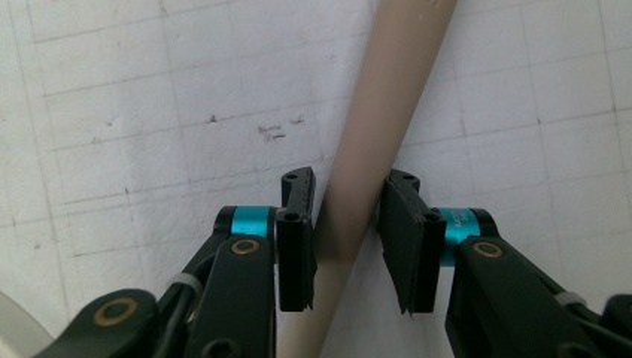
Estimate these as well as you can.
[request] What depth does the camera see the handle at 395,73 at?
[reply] 3.2 inches
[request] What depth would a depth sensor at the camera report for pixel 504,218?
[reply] 4.3 inches
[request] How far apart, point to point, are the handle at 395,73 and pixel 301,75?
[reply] 1.6 inches
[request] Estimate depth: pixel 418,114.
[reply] 4.3 inches
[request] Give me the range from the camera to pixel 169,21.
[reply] 4.4 inches
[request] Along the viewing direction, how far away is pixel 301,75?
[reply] 4.4 inches
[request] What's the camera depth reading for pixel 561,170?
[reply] 4.2 inches
